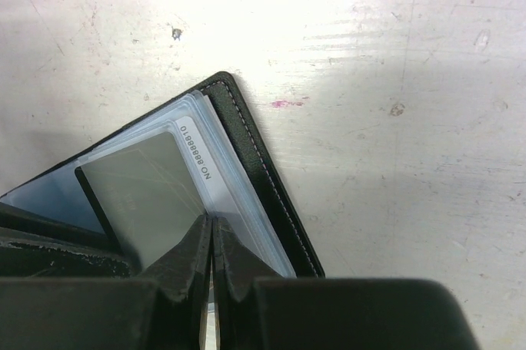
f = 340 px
Depth-wise, along the approach, the white-grey VIP credit card at [138, 184] lies in front of the fingers by 19 mm.
The side of the gripper that the white-grey VIP credit card at [138, 184] is on is the left.
